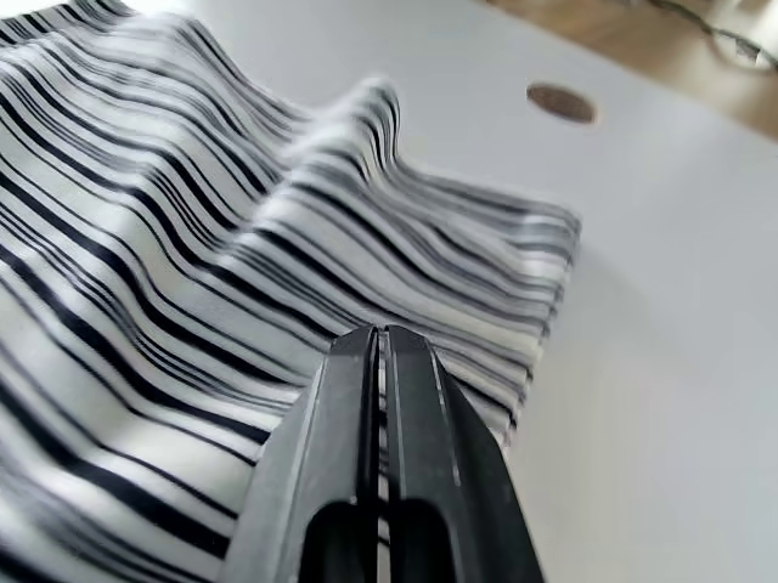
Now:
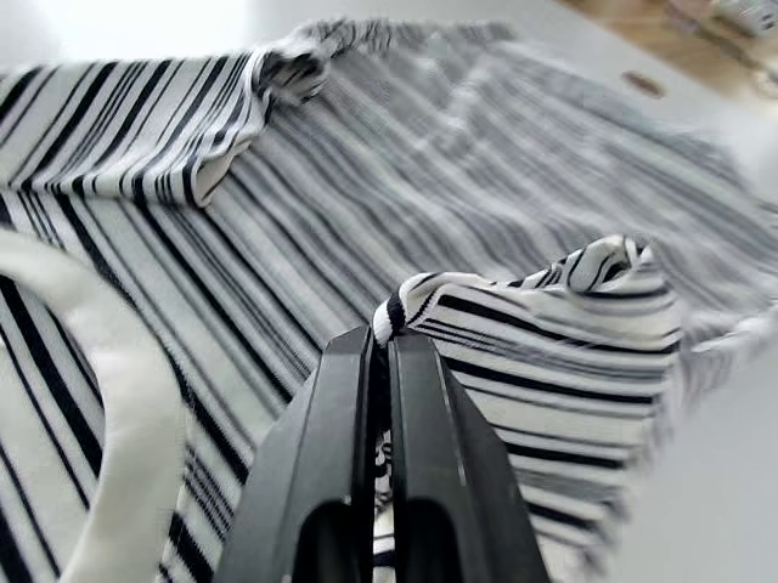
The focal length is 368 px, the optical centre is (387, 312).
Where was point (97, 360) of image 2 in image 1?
out of view
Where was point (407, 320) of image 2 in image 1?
moved
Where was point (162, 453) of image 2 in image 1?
out of view
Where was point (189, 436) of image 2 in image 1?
out of view
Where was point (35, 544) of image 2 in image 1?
out of view
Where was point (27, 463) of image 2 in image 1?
out of view
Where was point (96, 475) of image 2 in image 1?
out of view
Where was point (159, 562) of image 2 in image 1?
out of view
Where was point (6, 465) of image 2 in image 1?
out of view
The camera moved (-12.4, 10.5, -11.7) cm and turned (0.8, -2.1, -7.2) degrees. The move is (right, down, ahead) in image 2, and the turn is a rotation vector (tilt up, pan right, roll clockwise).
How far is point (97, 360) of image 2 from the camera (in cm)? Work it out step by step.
Match in image 1: out of view, so can't triangulate
Depth by eye ≈ 13.2 cm
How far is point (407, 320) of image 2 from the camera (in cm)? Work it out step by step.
Match in image 1: it moved, so can't triangulate
Depth by eye ≈ 11.0 cm
